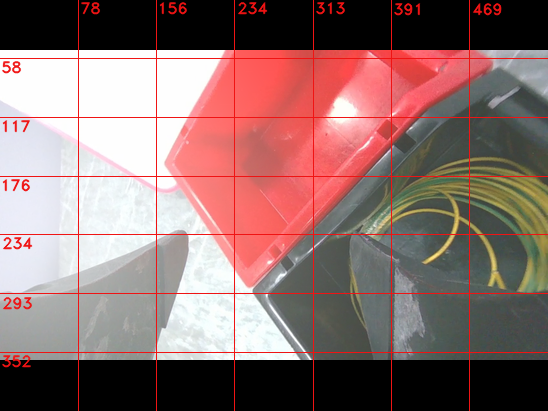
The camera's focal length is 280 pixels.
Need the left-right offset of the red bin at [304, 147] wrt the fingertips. Right by 27mm.
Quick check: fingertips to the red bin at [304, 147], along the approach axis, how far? 108mm.
